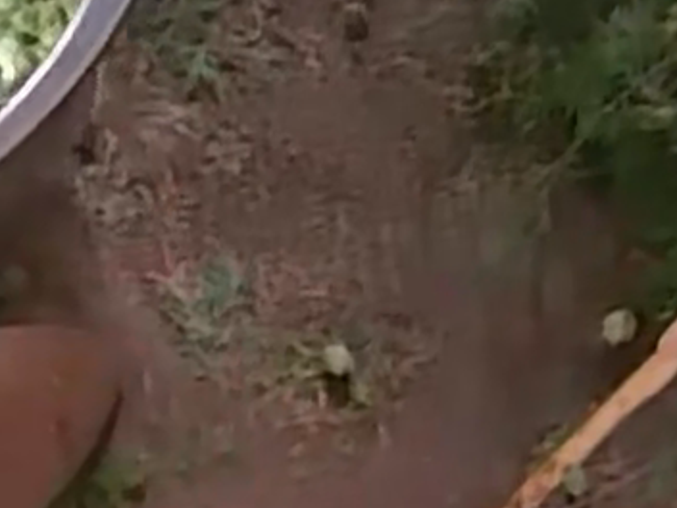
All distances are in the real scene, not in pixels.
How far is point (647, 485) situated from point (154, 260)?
25.8cm

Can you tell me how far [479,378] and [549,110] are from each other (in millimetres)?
151

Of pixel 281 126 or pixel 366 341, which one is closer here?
pixel 366 341

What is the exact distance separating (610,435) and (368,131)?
22.9cm

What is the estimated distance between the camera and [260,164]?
73.9 cm

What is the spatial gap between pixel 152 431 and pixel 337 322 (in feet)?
0.34

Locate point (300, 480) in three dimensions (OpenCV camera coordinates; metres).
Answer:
(-0.016, 0.095, 0.609)

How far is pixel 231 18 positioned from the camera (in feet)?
2.62

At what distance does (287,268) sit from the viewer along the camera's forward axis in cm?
69.6

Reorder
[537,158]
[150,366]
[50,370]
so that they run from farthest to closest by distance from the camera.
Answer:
[537,158]
[150,366]
[50,370]

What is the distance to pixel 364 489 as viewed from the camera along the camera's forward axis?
607mm

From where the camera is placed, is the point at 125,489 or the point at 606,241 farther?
the point at 606,241

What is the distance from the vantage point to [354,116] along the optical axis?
2.475 feet

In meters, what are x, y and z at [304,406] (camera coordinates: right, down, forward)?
(-0.015, 0.067, 0.634)

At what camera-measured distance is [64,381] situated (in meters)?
0.58

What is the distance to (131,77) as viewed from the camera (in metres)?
0.78

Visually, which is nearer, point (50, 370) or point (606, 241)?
point (50, 370)

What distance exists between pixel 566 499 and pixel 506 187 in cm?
18.2

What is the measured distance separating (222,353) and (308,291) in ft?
0.19

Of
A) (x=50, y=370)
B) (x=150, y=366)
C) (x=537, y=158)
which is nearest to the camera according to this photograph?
(x=50, y=370)

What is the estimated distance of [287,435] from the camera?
621 mm

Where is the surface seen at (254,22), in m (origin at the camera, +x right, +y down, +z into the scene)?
(-0.047, -0.130, 0.797)

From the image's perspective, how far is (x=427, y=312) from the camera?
674 millimetres
